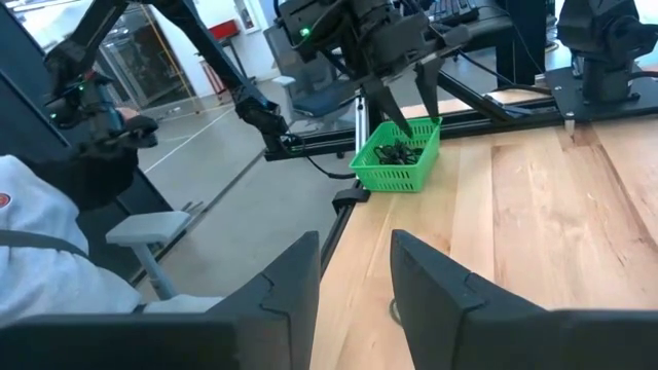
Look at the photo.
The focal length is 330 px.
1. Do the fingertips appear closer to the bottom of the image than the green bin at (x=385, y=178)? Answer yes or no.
yes
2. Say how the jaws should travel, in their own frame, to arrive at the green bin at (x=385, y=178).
7.8 cm to the right, 11.0 cm down, 38.4 cm forward
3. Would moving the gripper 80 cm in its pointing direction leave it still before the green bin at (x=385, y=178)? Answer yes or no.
no
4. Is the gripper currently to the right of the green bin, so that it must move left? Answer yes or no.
no
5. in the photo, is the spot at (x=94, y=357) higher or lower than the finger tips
lower
